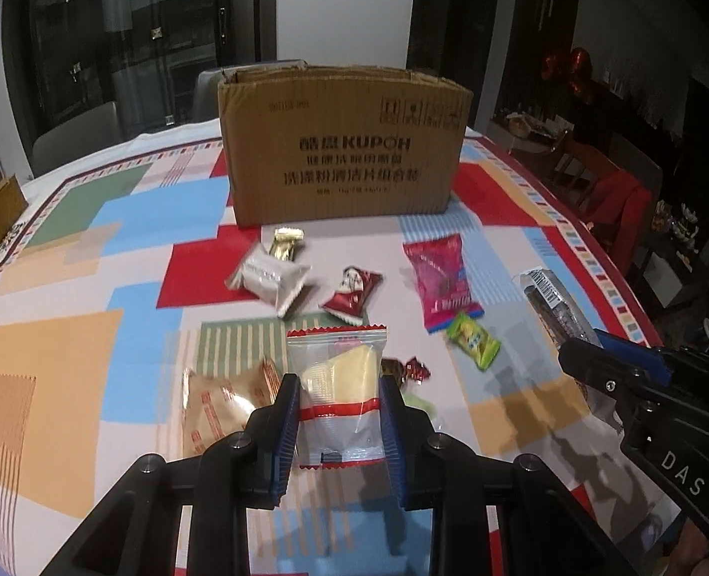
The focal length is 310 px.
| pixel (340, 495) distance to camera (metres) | 0.152 |
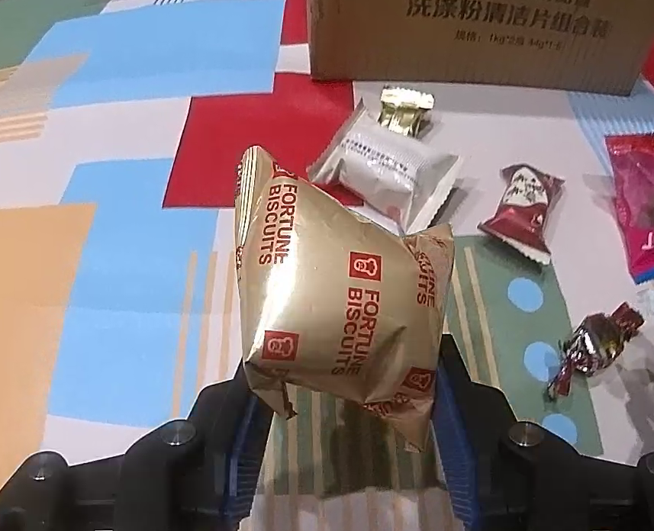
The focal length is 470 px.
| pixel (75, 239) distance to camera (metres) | 0.205 |
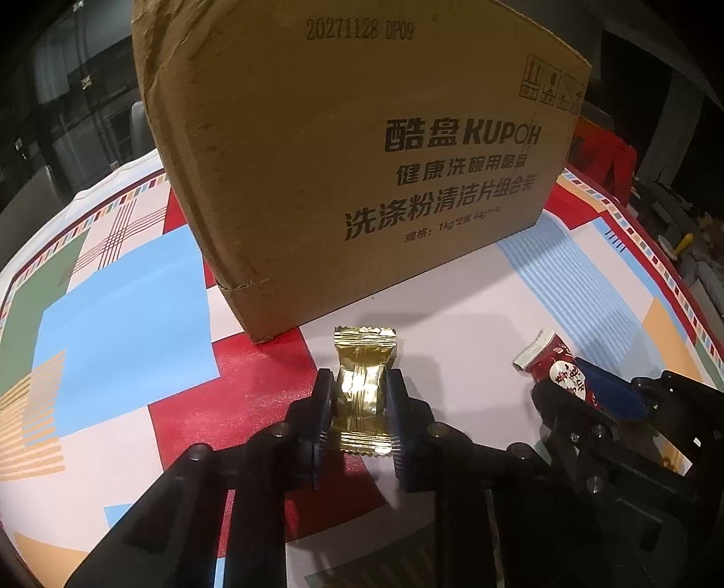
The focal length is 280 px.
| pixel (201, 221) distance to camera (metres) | 0.071 |
